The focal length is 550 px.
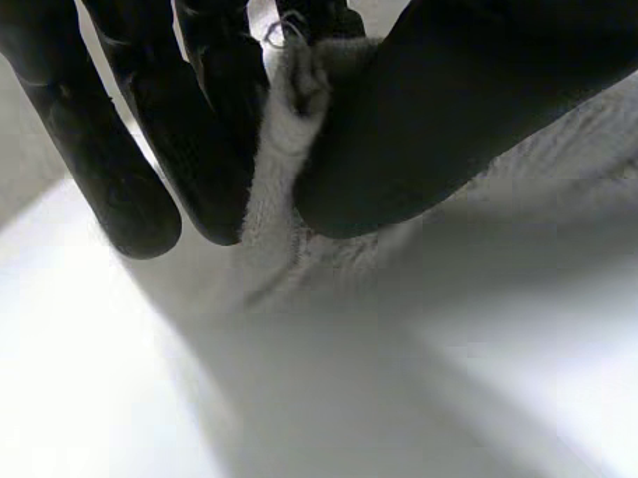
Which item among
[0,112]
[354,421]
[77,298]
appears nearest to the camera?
[354,421]

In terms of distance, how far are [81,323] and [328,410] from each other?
224mm

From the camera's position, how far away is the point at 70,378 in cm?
30.8

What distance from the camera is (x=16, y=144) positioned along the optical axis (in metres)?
0.580

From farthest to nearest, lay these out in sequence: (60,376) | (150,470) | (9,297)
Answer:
(9,297) → (60,376) → (150,470)

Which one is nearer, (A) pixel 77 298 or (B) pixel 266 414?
(B) pixel 266 414

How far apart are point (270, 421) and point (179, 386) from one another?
0.064 meters

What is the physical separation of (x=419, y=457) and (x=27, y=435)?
0.753 feet

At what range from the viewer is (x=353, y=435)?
18.1cm

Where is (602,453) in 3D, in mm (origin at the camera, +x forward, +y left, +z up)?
(143, -73, -55)

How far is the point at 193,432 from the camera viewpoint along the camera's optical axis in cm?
22.1

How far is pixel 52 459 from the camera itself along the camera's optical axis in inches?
10.21

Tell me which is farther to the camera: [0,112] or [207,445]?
[0,112]

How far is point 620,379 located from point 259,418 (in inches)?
4.82

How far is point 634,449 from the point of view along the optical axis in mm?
141

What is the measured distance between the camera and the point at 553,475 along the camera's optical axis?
0.143m

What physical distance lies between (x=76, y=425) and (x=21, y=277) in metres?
0.254

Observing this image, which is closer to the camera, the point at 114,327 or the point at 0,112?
the point at 114,327

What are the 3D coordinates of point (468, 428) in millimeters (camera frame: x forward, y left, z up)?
(164, -44, -56)

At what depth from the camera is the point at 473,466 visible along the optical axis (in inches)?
6.07

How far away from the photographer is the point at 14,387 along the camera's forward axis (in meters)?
0.337

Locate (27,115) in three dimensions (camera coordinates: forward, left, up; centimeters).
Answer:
(57.7, 31.5, 13.4)

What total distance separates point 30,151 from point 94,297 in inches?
12.05
